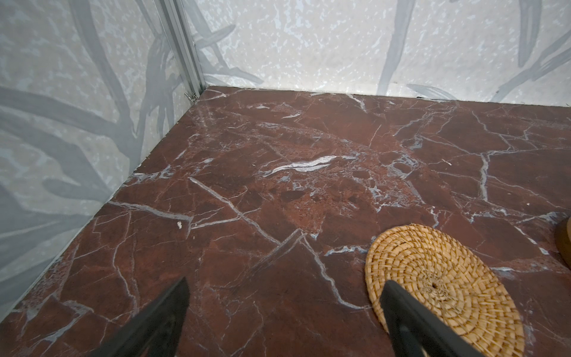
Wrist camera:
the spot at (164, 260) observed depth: 18.5cm
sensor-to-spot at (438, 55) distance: 34.7cm
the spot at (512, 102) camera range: 37.4cm
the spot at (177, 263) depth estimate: 18.3cm
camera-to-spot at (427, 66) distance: 36.1cm
